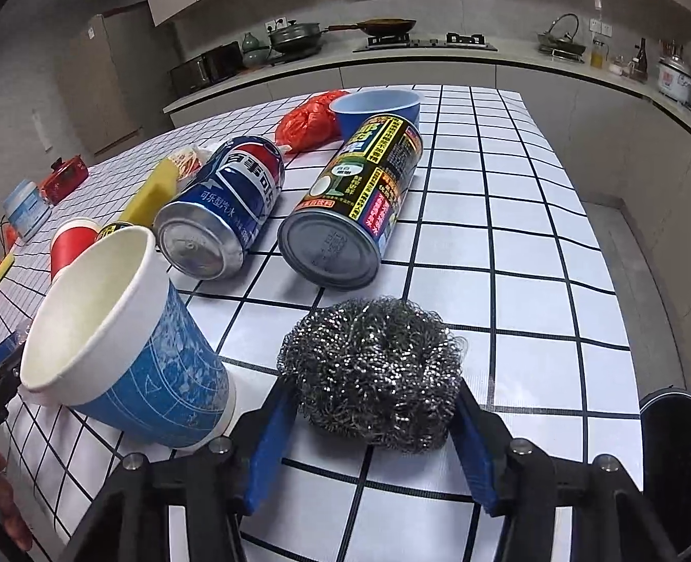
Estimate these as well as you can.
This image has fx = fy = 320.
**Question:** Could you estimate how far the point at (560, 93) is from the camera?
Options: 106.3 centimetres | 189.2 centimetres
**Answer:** 106.3 centimetres

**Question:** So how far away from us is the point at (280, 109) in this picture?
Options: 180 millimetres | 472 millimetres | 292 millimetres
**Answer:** 472 millimetres

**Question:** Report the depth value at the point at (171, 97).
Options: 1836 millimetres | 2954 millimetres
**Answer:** 1836 millimetres

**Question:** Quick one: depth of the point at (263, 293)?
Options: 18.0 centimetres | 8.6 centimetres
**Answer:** 18.0 centimetres

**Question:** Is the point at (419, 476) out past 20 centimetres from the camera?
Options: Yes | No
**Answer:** No

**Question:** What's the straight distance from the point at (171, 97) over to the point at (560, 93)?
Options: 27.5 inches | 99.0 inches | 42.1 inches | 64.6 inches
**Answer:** 99.0 inches

